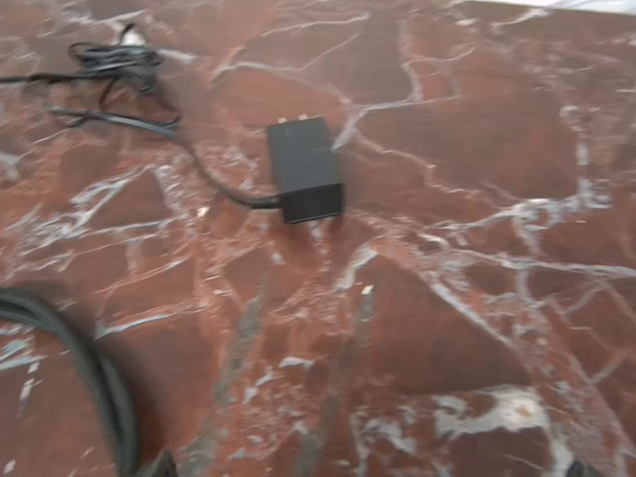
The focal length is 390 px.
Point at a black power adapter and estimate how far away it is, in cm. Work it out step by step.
Pixel: (304, 159)
Opposite edges: (296, 120), (316, 219)
Size in pixels = √((316 − 296)² + (219 − 120)²) = 101 px
Physical size ≈ 5.5 cm
Depth = focal length × physical size / size in pixels = 390 × 5.5 / 101 = 21.2 cm
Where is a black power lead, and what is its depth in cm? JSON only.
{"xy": [123, 63], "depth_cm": 25.9}
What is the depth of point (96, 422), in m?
0.165
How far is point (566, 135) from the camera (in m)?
0.268
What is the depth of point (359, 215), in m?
0.226
